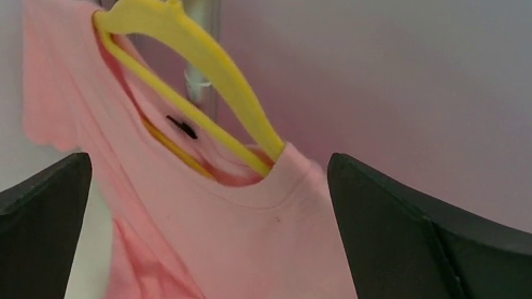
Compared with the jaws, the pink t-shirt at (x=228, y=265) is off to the right.
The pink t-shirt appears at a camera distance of thirteen inches.
